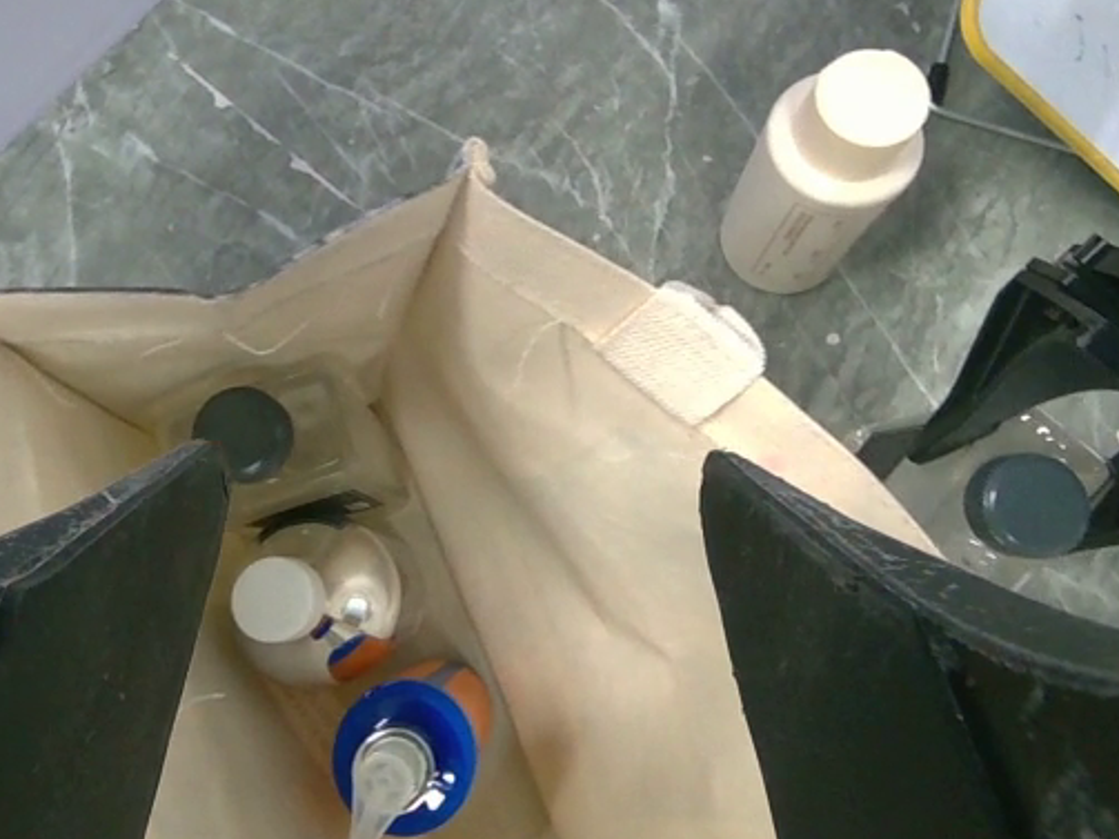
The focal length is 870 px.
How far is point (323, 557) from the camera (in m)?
0.351
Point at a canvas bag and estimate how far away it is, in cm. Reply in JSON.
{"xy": [557, 395], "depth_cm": 28.3}
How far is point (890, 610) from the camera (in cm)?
8.3
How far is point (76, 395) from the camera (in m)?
0.264
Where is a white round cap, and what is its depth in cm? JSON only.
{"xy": [276, 601], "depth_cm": 31.3}
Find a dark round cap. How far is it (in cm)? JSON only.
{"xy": [1028, 506], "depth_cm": 28.5}
